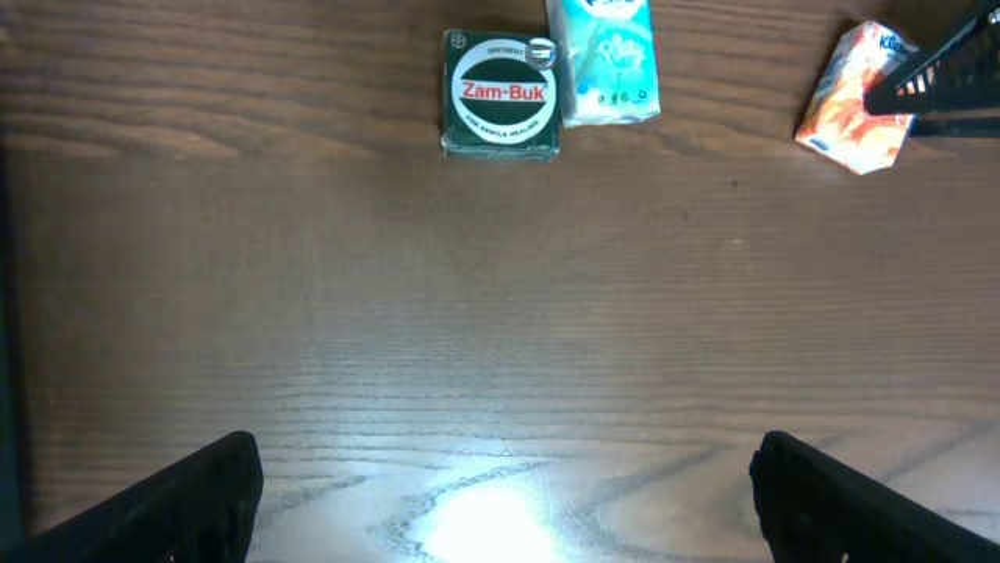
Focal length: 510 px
The orange tissue packet at (860, 138) would fall on which page of a book spread, right or left, if the image is printed mirrored?
Left.

With y growing downward, would a filter keeping objects whose y is smaller than the y of the orange tissue packet at (860, 138) keep the teal packet at (602, 28)?
Yes.

Suppose a calibration error shifted a marker from the orange tissue packet at (860, 138) to the teal packet at (602, 28). In which direction is the shift, right or left?
Left.

